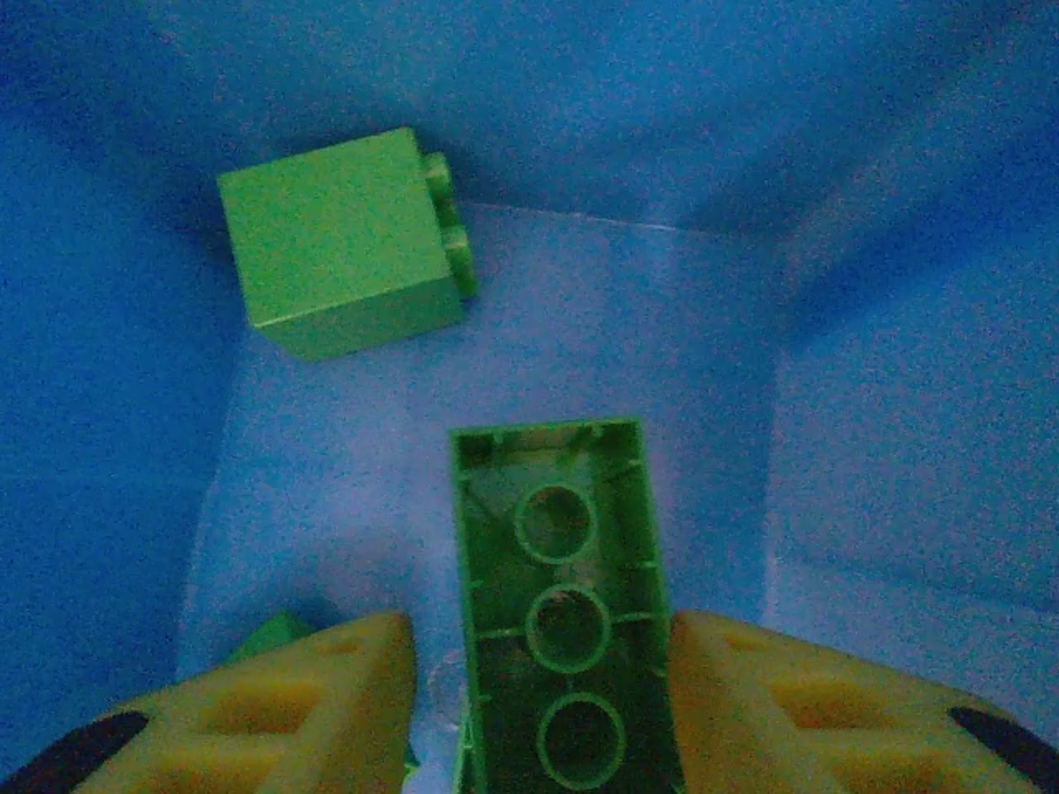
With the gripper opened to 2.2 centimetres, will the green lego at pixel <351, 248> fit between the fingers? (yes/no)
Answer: no
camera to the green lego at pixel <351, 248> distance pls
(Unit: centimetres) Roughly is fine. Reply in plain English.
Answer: About 12 centimetres from the camera.
